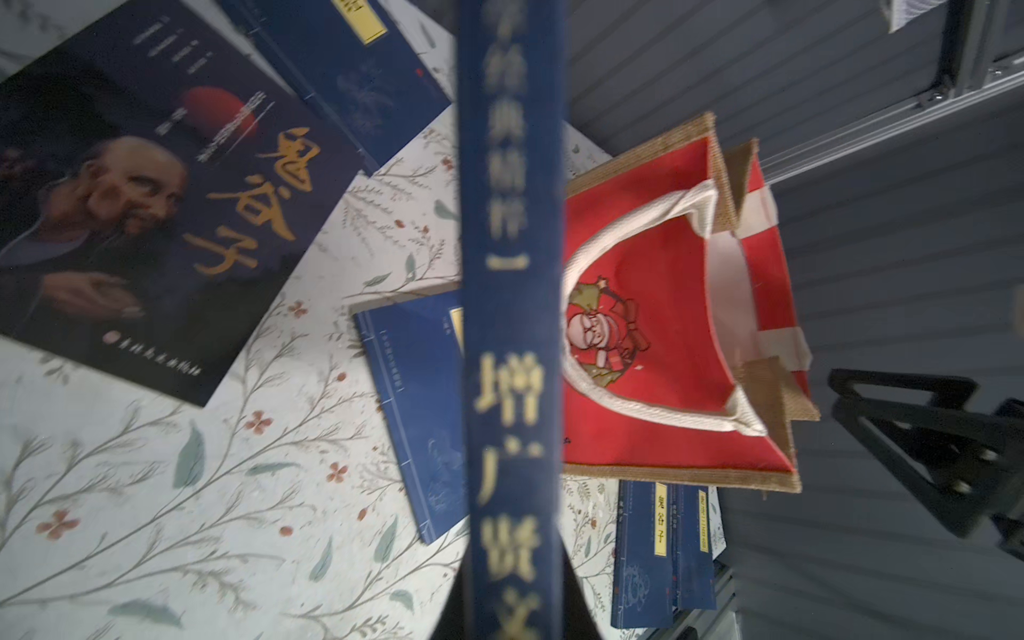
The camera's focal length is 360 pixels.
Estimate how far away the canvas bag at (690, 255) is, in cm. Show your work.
Physical size ≈ 24.9 cm
Edge pixels: (690, 122), (690, 482)
Apparent size = 482 - 122 = 360 px
Distance from the camera = focal length * physical size / apparent size = 360 * 24.9 / 360 = 24.9 cm
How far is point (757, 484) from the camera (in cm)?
25.2
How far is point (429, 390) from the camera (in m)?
0.31
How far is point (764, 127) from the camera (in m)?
0.63
